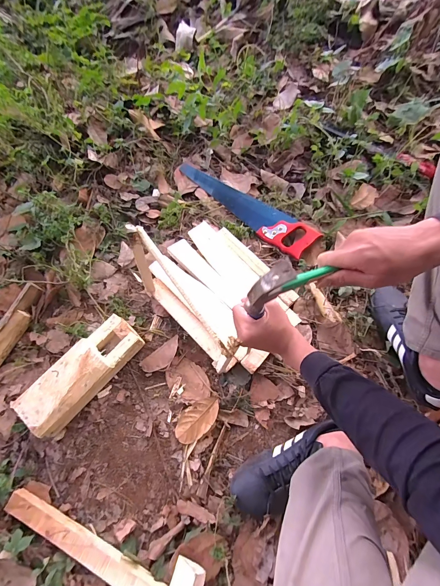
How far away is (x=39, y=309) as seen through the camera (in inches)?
27.41

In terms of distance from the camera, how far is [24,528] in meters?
0.53

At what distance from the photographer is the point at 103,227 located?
0.78 metres

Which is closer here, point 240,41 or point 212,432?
point 212,432

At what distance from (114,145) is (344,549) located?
3.139 feet

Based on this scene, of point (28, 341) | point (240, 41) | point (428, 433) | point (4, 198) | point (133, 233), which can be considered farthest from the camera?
point (240, 41)

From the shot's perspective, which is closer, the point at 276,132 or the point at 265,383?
the point at 265,383

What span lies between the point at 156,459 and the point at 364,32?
159.5 cm

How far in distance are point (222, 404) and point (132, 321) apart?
11.29 inches

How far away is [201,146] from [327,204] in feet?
1.47

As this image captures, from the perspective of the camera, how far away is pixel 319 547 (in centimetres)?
30.7

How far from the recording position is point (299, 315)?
0.69 metres

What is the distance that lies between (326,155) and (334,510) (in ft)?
2.66

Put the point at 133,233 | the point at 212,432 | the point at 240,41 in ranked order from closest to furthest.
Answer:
the point at 133,233, the point at 212,432, the point at 240,41

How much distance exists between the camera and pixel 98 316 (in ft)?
2.33

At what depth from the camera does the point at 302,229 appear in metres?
0.75

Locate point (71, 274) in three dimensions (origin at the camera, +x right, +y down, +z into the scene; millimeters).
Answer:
(-358, -45, 699)

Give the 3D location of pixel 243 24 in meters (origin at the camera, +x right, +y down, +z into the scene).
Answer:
(0.098, -1.127, 1.210)

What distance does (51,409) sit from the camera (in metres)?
0.57

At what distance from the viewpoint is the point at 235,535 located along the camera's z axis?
1.734 ft

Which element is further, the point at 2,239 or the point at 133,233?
the point at 2,239

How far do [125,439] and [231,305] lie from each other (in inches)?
14.54

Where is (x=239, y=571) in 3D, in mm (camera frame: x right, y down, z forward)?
(34, 479, 496)
